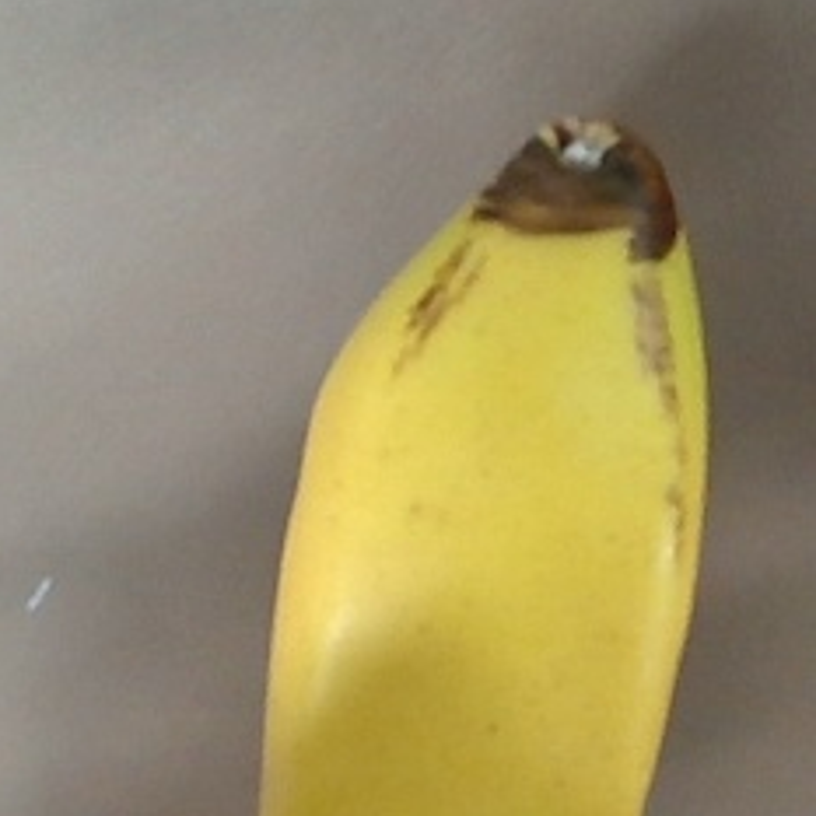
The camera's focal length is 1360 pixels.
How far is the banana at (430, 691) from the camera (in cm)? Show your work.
Real span ≈ 3.2 cm
Edges: (270, 670), (662, 723)
Span in the image = √((662 - 270)² + (723 - 670)²) = 396 px
Distance from the camera = focal length × real span / span in the image = 1360 × 3.2 / 396 = 11.0 cm
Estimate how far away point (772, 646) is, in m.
0.224
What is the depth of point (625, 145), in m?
0.113
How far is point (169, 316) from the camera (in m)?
0.197
